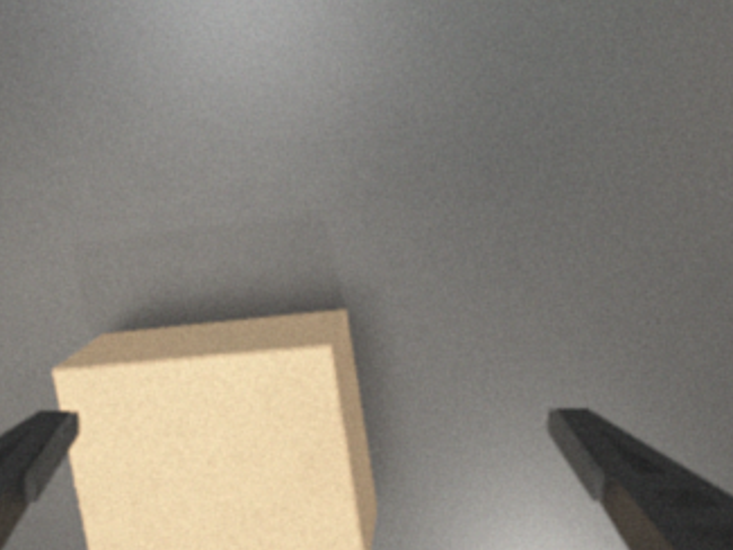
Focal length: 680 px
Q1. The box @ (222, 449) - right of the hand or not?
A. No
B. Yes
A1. A

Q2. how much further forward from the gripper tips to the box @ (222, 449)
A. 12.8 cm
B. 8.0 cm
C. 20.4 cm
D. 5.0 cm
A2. B

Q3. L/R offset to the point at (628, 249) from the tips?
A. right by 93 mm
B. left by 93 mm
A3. A

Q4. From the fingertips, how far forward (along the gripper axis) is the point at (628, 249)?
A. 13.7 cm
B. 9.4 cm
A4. B

